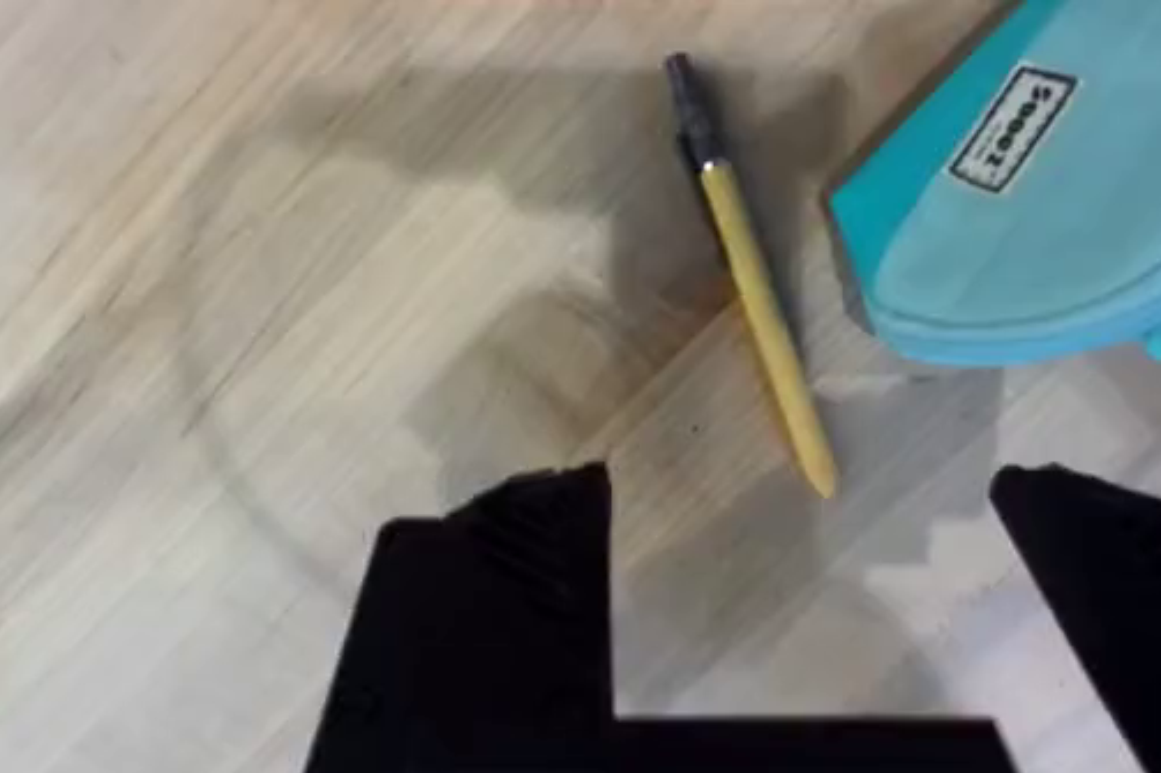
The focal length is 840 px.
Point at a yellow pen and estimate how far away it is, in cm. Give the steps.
Position in the image: (760, 301)
Edges: (672, 54), (822, 495)
Apparent span = sqrt((822 - 672)**2 + (495 - 54)**2) = 466 px
Physical span ~ 14.6 cm
Depth = focal length * physical span / apparent span = 840 * 14.6 / 466 = 26.3 cm
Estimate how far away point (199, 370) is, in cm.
26.7
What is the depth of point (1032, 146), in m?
0.214
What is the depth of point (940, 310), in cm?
21.9
